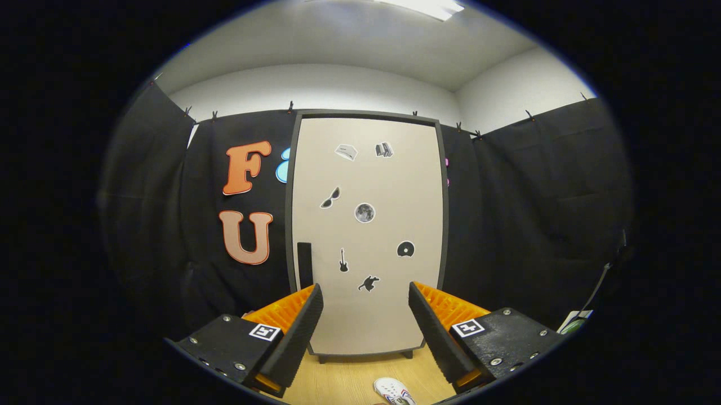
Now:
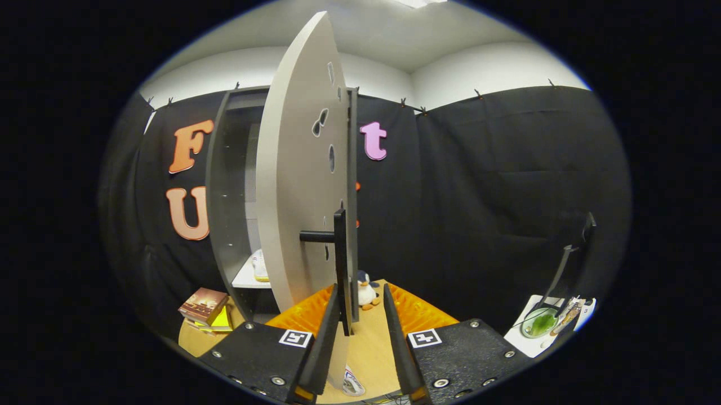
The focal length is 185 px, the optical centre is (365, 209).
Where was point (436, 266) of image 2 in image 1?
[492, 293]
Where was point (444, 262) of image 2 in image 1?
[499, 288]
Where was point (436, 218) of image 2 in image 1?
[496, 245]
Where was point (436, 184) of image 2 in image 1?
[496, 212]
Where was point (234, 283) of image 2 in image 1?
hidden
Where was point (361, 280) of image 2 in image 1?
hidden
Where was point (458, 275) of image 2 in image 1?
[510, 301]
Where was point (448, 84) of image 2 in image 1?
[497, 105]
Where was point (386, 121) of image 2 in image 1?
[447, 148]
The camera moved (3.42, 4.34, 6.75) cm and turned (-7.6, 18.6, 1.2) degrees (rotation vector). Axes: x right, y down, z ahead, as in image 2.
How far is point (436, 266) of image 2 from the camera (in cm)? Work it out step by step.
In image 1: (492, 293)
Lens distortion: too large to triangulate
Depth ≈ 107.0 cm
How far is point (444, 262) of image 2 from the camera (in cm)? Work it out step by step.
In image 1: (499, 288)
Lens distortion: too large to triangulate
Depth ≈ 102.5 cm
